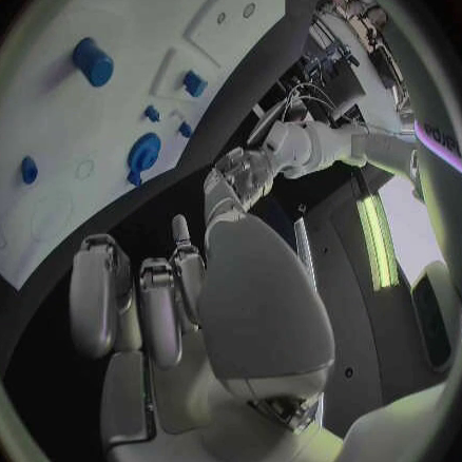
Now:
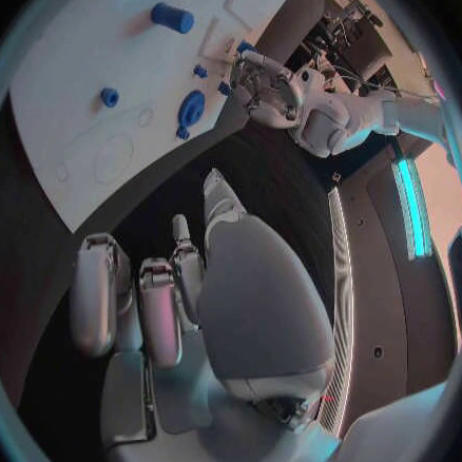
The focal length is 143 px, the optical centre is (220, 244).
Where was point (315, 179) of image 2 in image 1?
[281, 211]
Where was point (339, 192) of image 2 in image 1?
[304, 222]
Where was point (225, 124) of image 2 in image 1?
[187, 164]
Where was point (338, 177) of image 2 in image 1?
[303, 208]
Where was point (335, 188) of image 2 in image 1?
[301, 218]
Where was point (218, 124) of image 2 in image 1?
[180, 164]
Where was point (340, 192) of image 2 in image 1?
[305, 222]
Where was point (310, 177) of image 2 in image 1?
[276, 209]
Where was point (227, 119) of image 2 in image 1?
[190, 157]
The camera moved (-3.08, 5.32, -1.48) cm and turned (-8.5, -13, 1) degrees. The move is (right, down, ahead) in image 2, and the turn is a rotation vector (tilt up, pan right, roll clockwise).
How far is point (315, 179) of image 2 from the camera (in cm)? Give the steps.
Same point in image 1: (281, 211)
Lens distortion: too large to triangulate
Depth ≈ 209.3 cm
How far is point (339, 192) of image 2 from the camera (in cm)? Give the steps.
Same point in image 1: (304, 222)
Lens distortion: too large to triangulate
Depth ≈ 200.8 cm
